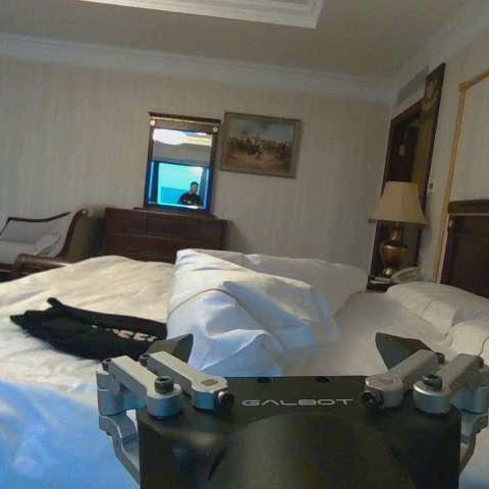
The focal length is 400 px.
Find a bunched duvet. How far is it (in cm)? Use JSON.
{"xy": [242, 311], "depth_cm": 78.4}
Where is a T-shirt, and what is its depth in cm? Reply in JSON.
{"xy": [90, 328], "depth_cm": 101.3}
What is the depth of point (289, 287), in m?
0.95
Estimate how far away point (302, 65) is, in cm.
401.0
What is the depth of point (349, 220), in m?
4.28
